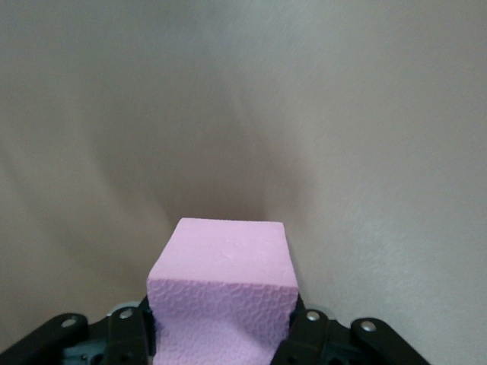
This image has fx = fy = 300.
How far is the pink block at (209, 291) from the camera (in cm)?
12.3
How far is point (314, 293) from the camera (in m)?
0.206
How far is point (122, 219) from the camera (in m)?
0.222
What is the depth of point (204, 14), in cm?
19.2
